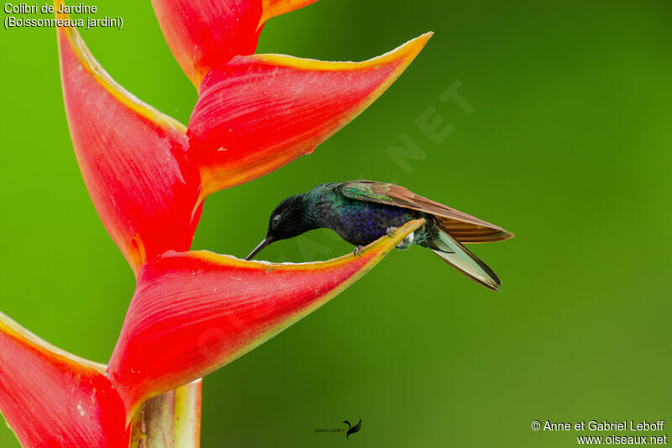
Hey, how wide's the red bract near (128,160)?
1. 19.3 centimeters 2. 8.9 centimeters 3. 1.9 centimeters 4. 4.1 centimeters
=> 4
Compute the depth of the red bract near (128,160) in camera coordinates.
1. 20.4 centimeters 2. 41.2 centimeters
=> 2
